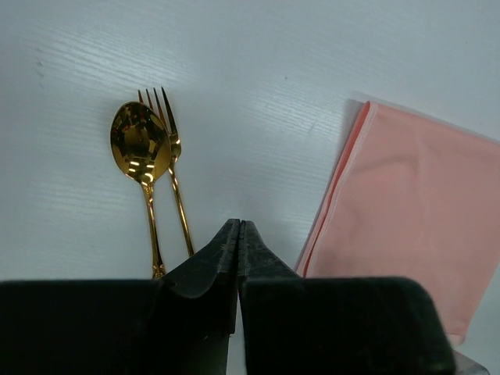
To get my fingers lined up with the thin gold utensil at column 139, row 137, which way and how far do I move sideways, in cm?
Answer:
7.2 centimetres to the left.
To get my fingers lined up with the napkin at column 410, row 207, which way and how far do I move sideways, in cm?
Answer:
17.5 centimetres to the right.
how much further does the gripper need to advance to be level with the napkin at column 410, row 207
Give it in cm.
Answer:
About 10.9 centimetres.
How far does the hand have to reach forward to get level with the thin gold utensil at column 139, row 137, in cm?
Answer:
About 8.2 centimetres.
